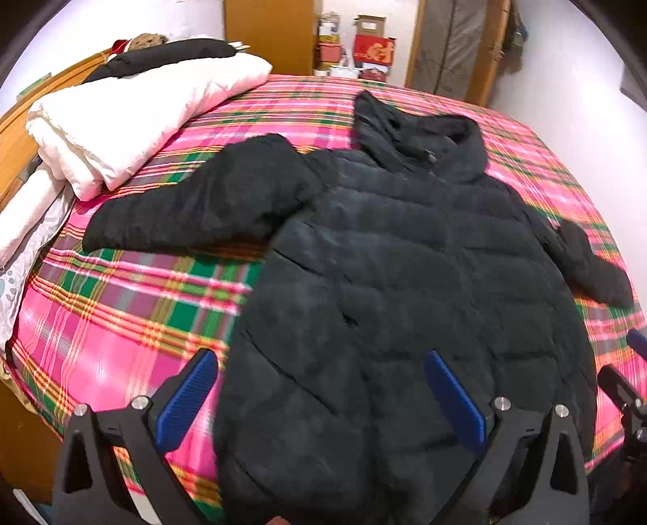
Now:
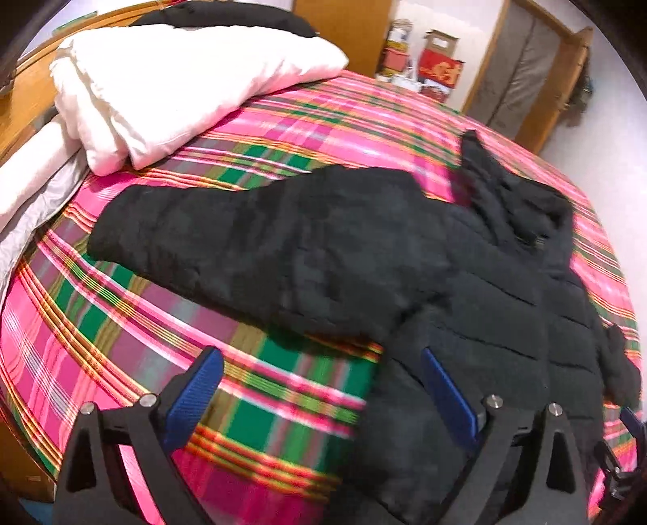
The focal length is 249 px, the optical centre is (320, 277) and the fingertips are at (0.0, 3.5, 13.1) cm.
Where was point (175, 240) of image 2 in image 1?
[139, 221]
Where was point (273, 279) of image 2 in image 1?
[194, 222]
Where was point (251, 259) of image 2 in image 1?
[181, 216]
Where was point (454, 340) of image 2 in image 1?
[327, 231]
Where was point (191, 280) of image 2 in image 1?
[148, 239]
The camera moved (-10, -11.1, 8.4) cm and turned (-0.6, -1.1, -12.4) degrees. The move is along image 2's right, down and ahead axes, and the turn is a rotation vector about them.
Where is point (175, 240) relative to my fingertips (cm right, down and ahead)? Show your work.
Same point in image 1: (139, 221)
Lens distortion: too large to triangulate
Depth ≈ 22.6 cm
Right of the camera ≈ -15.0 cm
Down from the camera ≈ -3.9 cm
From the fingertips = (right, down, depth) − fingertips = (-15.0, -3.9, 22.6) − (0.0, 3.5, 13.1) = (-15.0, -7.4, 9.5) cm
Between the fingers? no
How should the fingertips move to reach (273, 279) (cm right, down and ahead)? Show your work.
Same point in image 1: (194, 222)
Lens distortion: too large to triangulate
Depth ≈ 20.0 cm
Right of the camera = (x − centre x) × depth / focal length = (273 − 320) × 20.0 / 249 = -3.8 cm
Down from the camera = (y − centre y) × depth / focal length = (279 − 277) × 20.0 / 249 = 0.2 cm
From the fingertips = (right, down, depth) − fingertips = (-3.8, 0.2, 20.0) − (0.0, 3.5, 13.1) = (-3.8, -3.3, 6.9) cm
Between the fingers? no
